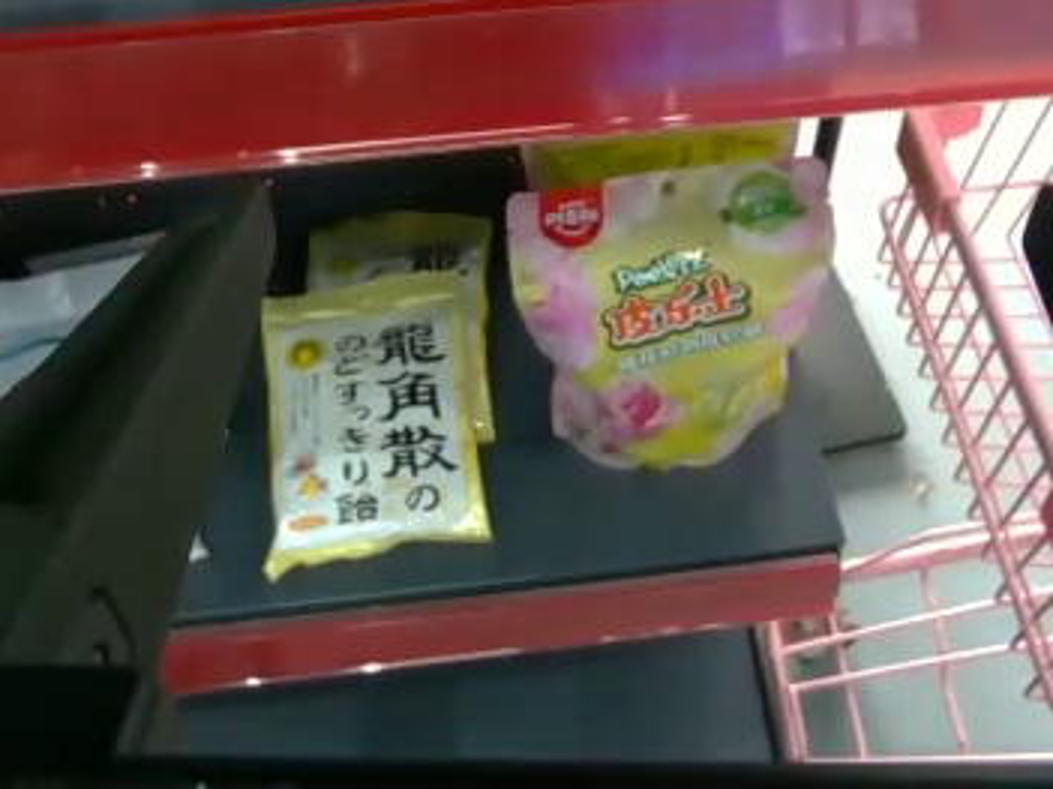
[request] Let's figure out how wide the yellow packet @ (376, 430) is. (Unit: cm)
[reply] 12.1 centimetres
[request] Judging from the image, how far is the pink-green pouch @ (670, 310) from the yellow packet @ (376, 430) in cm?
[reply] 20.7 centimetres
[request] what length is the yellow packet @ (376, 430)
(Unit: cm)
[reply] 17.2 centimetres
